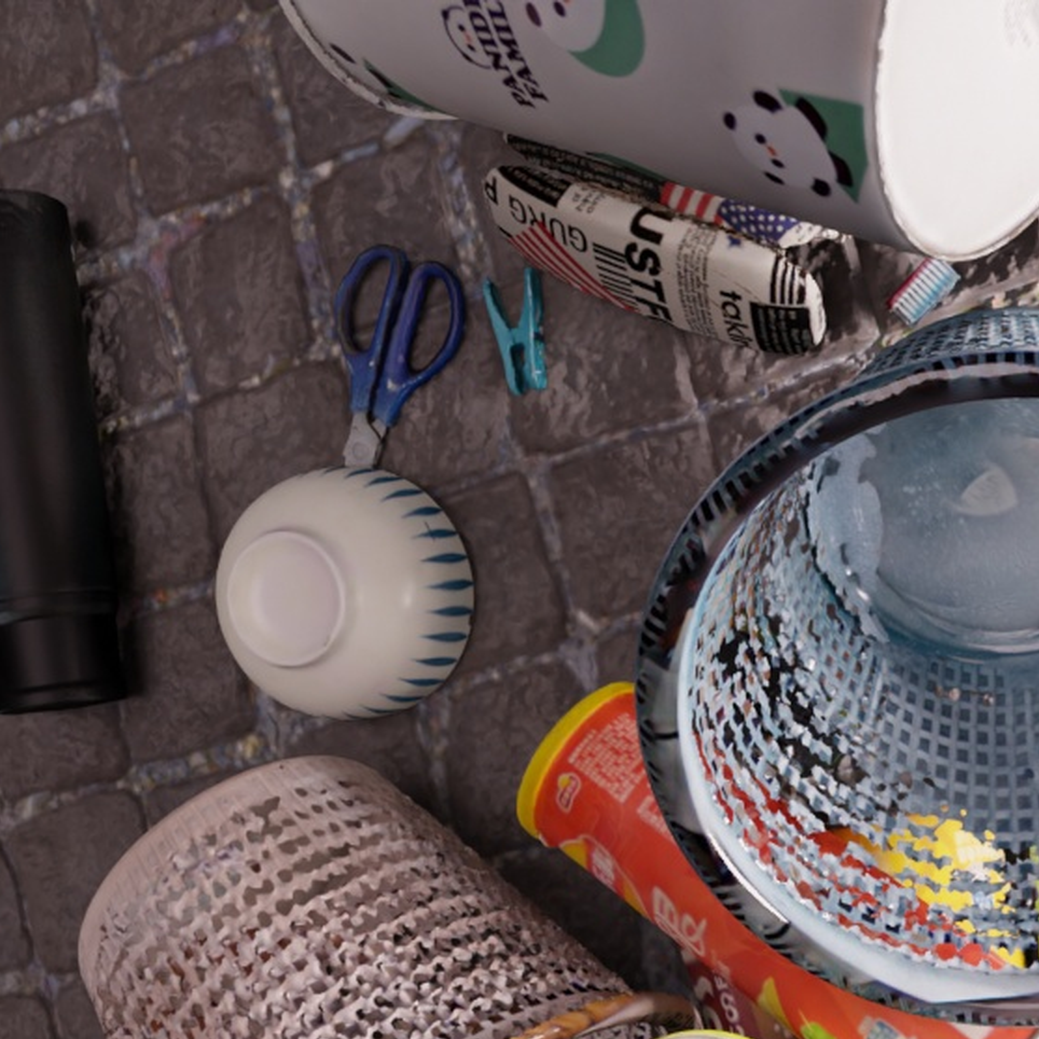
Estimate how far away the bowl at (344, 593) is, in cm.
76.3
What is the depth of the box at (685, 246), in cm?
72.0
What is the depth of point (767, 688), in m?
0.70
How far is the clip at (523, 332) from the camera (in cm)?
76.4
